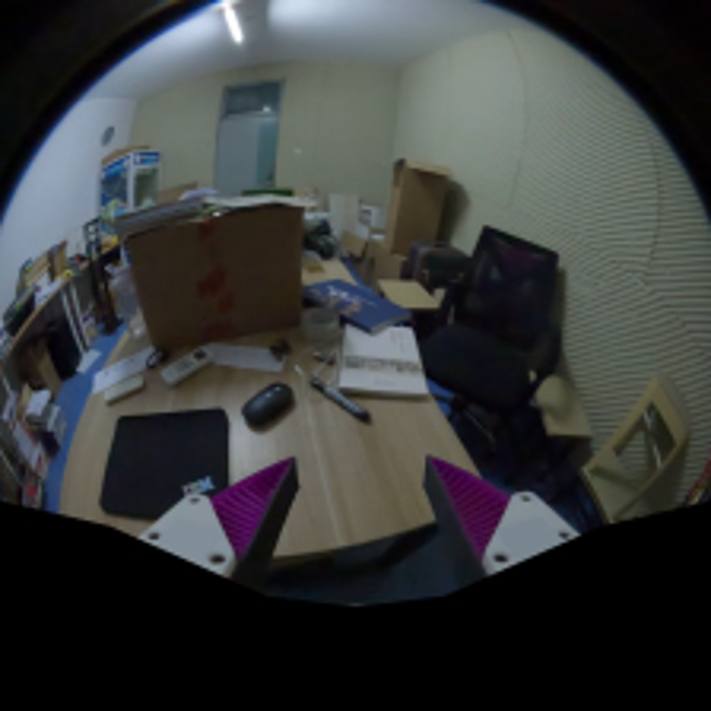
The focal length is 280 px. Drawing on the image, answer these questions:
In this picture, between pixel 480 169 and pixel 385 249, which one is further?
pixel 385 249

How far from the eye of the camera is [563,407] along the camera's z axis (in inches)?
37.06

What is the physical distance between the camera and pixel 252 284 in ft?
1.915

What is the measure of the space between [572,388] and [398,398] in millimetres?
1127

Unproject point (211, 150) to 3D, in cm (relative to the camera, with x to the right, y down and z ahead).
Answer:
(-191.5, -269.5, 249.1)

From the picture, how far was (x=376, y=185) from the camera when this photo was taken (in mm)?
3374

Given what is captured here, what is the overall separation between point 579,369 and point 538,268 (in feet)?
1.794

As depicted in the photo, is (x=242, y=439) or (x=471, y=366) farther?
(x=471, y=366)

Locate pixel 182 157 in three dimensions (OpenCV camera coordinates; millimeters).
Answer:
(-2331, -2655, 2379)

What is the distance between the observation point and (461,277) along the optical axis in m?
1.301

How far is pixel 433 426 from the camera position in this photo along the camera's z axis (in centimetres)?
47.2

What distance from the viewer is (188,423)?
1.357 feet

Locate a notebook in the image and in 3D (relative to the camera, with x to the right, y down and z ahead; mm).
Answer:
[379,360], at (49, 11, 587)

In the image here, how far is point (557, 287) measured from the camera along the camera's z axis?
44.59 inches

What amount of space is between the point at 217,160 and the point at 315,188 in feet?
4.816

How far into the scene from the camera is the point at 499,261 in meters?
1.220

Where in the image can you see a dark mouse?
(268, 404)

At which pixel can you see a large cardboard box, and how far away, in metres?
[217, 271], 0.530 metres

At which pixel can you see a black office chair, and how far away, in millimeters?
(496, 318), 1273 millimeters

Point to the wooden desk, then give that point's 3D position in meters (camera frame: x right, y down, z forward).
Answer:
[344,465], at (-0.018, 0.167, 0.400)

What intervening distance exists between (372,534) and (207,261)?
0.587 metres

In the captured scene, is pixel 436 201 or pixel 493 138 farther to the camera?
pixel 436 201
